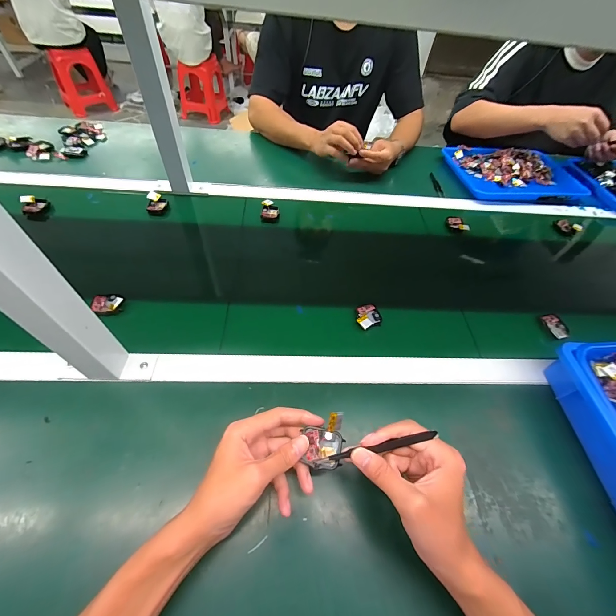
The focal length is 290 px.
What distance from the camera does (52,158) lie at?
0.691 metres

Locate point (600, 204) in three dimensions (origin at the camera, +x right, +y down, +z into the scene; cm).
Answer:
(78.1, -27.7, 78.0)

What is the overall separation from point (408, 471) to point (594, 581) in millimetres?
242

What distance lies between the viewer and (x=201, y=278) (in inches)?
34.36

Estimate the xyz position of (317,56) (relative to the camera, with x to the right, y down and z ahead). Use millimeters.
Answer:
(25, -690, 800)

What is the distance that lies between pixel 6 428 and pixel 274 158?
2.575 ft

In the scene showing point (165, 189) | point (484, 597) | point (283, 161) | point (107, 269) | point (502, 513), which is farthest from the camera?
point (283, 161)

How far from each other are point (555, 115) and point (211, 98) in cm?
237.9

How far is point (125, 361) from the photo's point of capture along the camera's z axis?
0.403 metres

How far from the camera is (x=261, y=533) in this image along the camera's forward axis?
310 millimetres

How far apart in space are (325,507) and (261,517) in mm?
71

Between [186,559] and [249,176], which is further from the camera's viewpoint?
[249,176]

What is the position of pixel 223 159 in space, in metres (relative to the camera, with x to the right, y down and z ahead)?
(-0.225, -0.396, 0.775)

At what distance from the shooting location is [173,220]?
0.699 m

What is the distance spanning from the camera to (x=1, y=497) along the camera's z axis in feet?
1.008

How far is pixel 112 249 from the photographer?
721mm

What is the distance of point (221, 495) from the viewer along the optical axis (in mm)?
254

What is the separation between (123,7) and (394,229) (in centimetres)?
62.7

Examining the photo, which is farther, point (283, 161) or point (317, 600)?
point (283, 161)

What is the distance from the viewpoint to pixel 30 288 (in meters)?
0.251

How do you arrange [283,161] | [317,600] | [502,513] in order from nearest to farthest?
[317,600] → [502,513] → [283,161]

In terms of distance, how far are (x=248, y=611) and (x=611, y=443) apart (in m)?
0.441

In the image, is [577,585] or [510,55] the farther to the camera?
[510,55]
